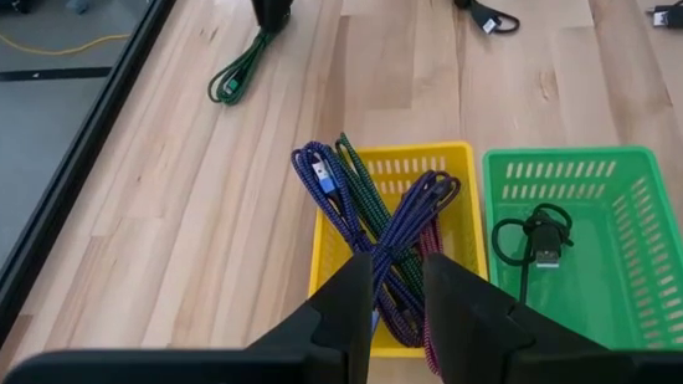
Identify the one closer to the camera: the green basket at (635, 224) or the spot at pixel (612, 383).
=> The spot at pixel (612, 383).
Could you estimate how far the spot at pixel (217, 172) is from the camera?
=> About 406 millimetres.
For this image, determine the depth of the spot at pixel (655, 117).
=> About 336 millimetres.
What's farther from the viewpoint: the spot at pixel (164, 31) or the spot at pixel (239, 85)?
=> The spot at pixel (164, 31).
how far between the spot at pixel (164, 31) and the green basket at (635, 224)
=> About 574 millimetres.
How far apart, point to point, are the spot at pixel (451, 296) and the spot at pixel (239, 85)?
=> About 423 millimetres.
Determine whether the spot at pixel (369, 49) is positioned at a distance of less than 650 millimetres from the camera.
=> Yes.
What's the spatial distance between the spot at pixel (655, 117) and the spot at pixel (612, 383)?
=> About 399 millimetres.
